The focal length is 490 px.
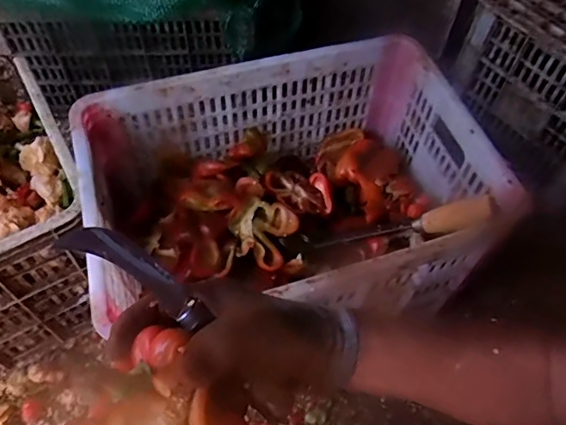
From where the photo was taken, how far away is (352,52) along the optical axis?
75.8 centimetres

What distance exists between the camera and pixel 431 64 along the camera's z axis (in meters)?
0.733

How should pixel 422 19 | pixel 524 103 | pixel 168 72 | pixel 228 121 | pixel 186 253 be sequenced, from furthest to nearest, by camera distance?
pixel 422 19 → pixel 168 72 → pixel 524 103 → pixel 228 121 → pixel 186 253

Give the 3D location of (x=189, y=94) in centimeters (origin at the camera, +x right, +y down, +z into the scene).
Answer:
(-13.5, -17.1, 71.4)

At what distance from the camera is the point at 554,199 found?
3.025ft

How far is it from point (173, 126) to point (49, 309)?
0.320 metres

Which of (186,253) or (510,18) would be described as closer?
(186,253)

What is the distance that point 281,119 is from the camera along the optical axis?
0.823 metres

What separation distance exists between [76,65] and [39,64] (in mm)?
68

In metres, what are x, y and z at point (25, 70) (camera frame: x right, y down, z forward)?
(-0.365, -0.200, 0.699)

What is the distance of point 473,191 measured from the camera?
2.253ft

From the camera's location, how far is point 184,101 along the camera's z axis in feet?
2.365

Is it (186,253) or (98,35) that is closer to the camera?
(186,253)

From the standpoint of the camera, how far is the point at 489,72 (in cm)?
90.6

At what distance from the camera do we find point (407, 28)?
1.236 m

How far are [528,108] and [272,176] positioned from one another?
0.478m

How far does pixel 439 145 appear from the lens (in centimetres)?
75.4

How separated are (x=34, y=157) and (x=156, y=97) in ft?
0.592

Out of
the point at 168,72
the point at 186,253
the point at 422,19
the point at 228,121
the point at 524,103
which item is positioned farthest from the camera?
the point at 422,19

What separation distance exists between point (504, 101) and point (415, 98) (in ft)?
0.721

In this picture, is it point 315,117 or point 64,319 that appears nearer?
point 64,319

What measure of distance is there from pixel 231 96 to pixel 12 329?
45.4cm

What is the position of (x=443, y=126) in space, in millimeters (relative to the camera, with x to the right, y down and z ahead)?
(237, -126, 730)
